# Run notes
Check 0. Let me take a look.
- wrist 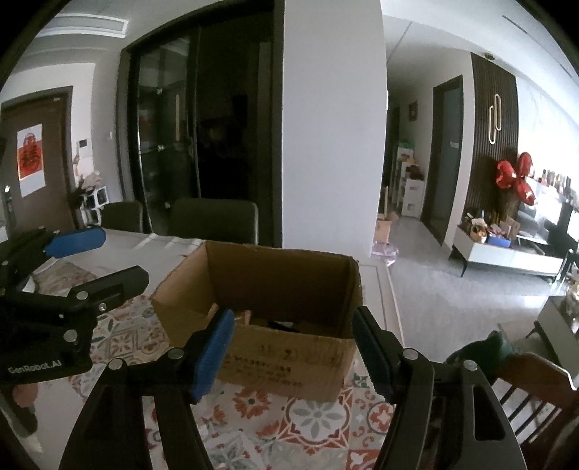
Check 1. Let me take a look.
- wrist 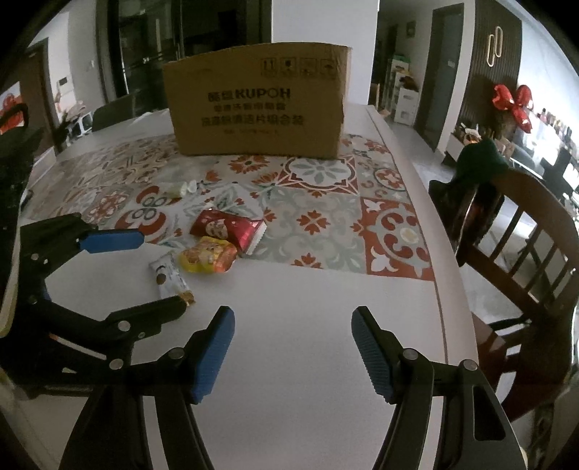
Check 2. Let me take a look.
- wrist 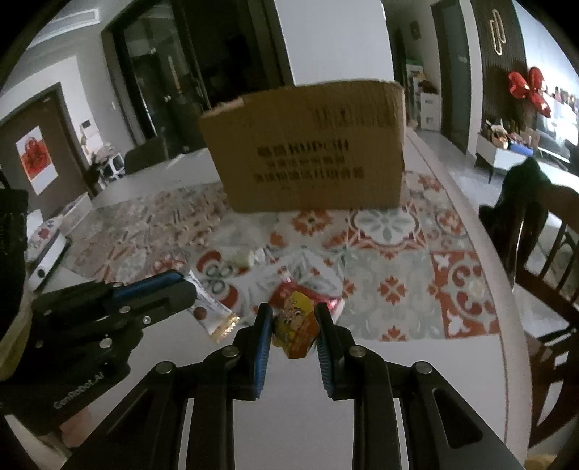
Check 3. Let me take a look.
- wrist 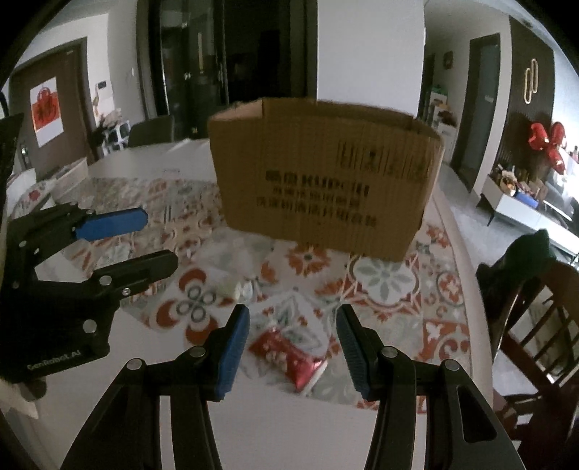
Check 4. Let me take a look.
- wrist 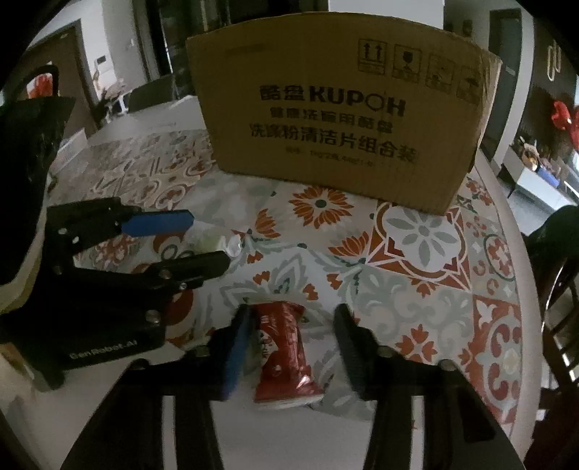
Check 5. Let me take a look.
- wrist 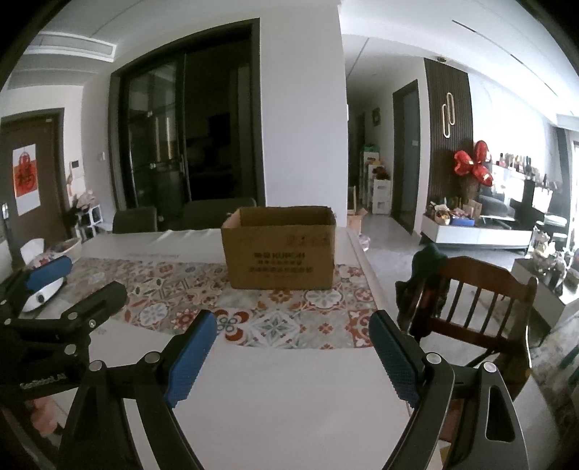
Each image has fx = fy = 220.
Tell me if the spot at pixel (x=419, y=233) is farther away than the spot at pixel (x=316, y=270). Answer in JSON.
{"value": true}

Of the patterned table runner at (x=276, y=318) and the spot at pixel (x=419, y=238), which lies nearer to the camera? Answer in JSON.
{"value": "patterned table runner at (x=276, y=318)"}

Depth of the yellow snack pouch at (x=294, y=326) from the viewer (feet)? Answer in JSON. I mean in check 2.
{"value_ft": 0.3}

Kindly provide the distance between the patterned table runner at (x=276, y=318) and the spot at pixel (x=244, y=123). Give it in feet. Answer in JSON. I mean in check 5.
{"value_ft": 5.2}

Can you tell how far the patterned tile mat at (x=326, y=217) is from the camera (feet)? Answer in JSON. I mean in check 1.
{"value_ft": 0.7}

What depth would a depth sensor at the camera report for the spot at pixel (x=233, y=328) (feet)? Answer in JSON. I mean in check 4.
{"value_ft": 0.3}

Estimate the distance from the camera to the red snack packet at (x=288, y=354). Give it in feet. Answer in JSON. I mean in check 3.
{"value_ft": 0.5}

